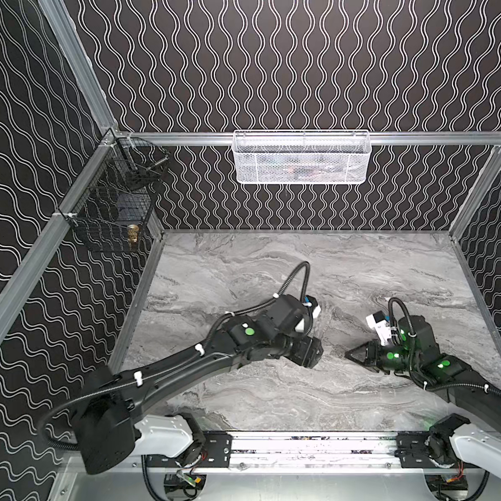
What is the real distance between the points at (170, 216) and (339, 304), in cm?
72.7
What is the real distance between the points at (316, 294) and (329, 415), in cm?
37.7
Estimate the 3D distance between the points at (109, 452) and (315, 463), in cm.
50.1
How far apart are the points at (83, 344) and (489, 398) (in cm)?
92.9
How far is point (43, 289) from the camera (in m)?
0.69
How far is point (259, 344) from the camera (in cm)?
54.1
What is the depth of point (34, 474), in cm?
66.5
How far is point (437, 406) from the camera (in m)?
0.83
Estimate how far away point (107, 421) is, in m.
0.40
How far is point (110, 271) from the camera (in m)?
0.96
